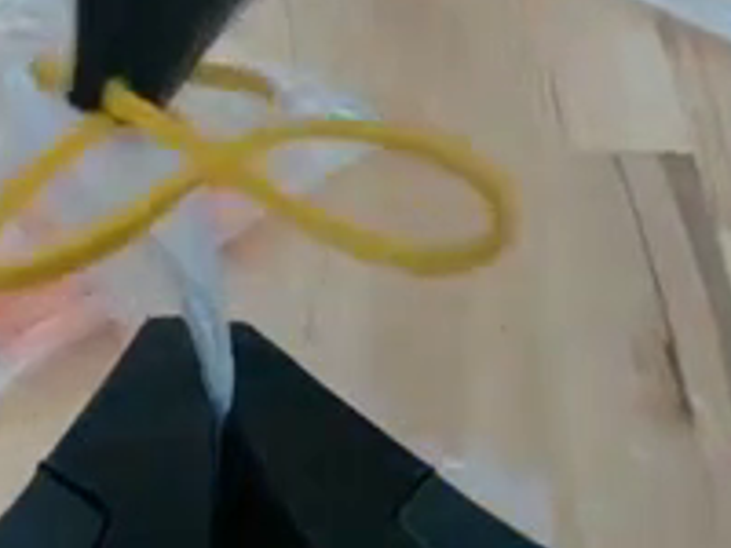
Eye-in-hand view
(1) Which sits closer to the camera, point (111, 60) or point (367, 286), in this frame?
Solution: point (111, 60)
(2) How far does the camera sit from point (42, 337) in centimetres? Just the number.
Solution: 29.0
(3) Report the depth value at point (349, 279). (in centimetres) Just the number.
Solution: 31.2
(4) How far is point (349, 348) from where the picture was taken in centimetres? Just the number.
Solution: 29.6
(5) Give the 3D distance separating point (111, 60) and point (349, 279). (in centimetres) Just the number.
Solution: 16.7
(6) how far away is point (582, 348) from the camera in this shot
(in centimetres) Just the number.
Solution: 30.1
